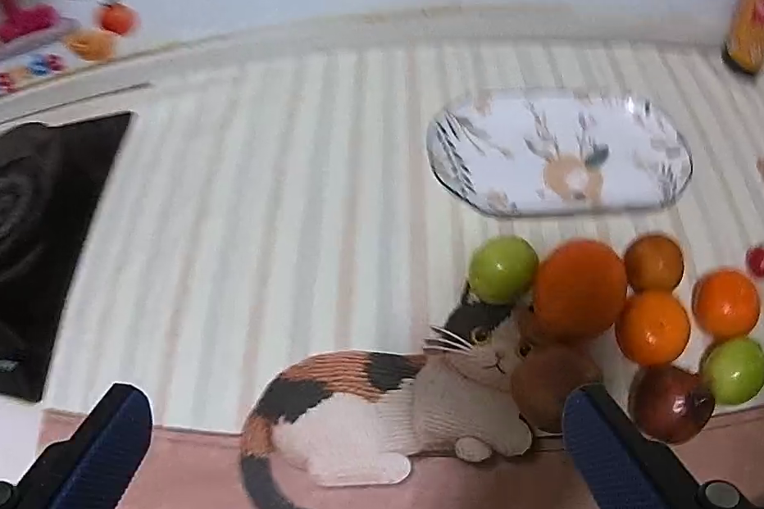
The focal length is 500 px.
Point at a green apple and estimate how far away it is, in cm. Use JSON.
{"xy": [503, 265], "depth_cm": 37.7}
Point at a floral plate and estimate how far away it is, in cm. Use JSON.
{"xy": [507, 152], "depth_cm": 47.7}
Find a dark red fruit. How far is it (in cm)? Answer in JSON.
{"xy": [758, 258], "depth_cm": 36.2}
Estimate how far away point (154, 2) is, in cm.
54.6
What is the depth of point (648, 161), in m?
0.447
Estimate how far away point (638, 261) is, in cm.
36.0
